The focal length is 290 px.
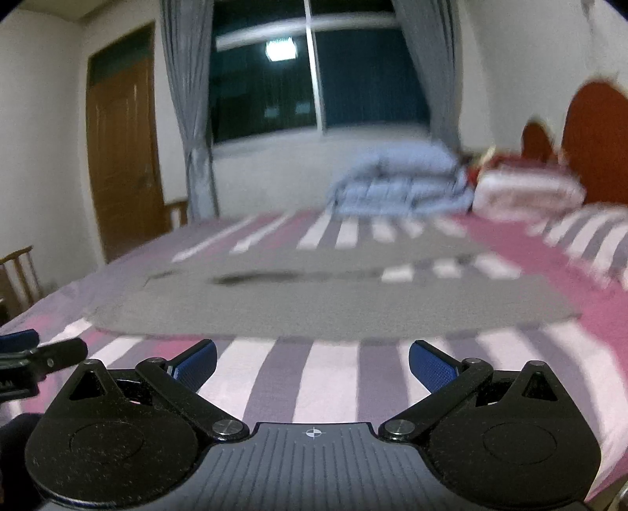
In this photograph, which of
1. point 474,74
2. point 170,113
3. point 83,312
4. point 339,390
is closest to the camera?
point 339,390

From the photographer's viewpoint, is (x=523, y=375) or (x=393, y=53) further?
(x=393, y=53)

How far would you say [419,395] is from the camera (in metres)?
0.230

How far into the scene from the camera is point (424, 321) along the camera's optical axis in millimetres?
354

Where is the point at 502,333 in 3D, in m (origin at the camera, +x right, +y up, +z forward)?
(0.226, -0.073, 0.294)

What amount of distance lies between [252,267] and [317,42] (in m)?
1.857

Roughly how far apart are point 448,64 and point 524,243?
154.9 centimetres

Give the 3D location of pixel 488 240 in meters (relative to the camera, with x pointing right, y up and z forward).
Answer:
(0.440, 0.082, 0.643)

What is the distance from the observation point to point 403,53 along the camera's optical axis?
1.538 metres

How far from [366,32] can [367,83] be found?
16.92 inches

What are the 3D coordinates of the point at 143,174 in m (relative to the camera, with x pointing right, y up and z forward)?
(-1.283, 0.741, 1.847)

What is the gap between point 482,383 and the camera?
72mm

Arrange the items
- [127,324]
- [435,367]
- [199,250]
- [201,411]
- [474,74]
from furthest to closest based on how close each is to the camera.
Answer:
1. [474,74]
2. [199,250]
3. [127,324]
4. [435,367]
5. [201,411]

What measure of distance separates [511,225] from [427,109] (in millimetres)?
1320

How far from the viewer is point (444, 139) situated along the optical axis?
1.593m

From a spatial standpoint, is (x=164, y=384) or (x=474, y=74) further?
(x=474, y=74)

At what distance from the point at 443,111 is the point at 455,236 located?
1.319 metres

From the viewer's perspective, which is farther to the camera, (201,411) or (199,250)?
(199,250)

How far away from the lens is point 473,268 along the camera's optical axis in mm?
493

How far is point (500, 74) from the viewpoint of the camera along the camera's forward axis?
1234mm

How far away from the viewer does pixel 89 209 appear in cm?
194.2

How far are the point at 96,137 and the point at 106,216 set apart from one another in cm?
70.2

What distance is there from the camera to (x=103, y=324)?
424 millimetres
